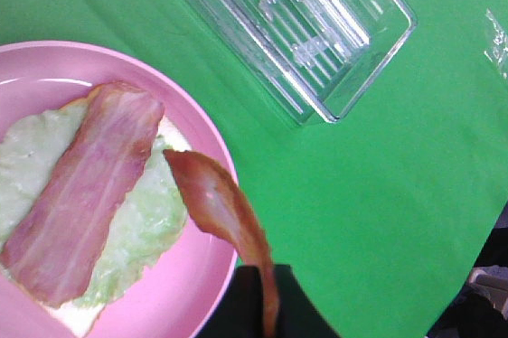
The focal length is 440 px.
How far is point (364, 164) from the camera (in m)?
0.402
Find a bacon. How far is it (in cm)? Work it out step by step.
Location: (51, 253)
Opposite edges: (31, 294), (134, 88)
Size in pixels = sqrt((134 - 31)^2 + (294 - 88)^2) = 230 px
Actual size: about 13.5 cm
Depth = focal length * actual size / size in pixels = 440 * 13.5 / 230 = 25.8 cm
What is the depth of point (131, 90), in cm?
28.5
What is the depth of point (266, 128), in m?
0.361
